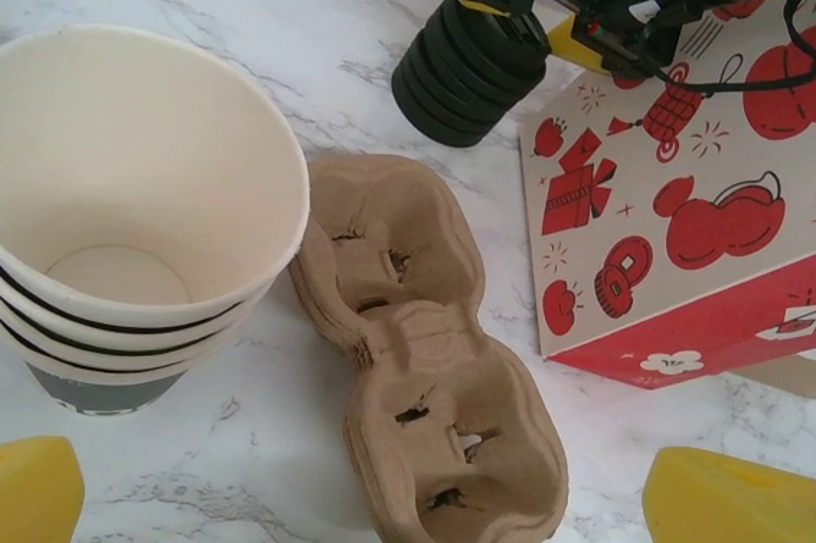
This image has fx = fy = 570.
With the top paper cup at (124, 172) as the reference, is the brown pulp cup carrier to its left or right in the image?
right
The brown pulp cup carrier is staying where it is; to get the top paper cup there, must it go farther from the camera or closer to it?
farther
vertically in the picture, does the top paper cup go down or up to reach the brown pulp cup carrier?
down
